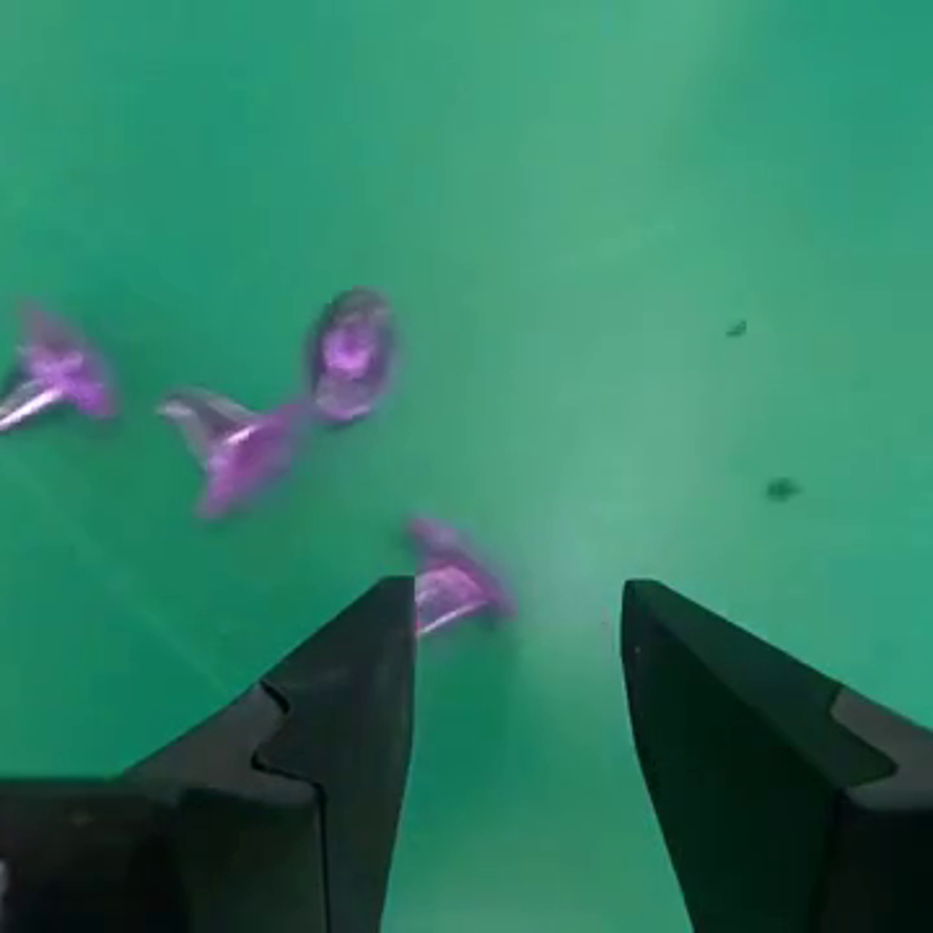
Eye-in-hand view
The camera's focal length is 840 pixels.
### Shove the tiny purple cone-shaped trinket at [58, 374] away from the purple hat-shaped trinket at [351, 338]: does it go right or left in this picture?
left

### After a 180-degree roll of the camera about its lens axis, is the purple hat-shaped trinket at [351, 338] pictured to the right or left of the tiny purple cone-shaped trinket at [58, 374]?
left

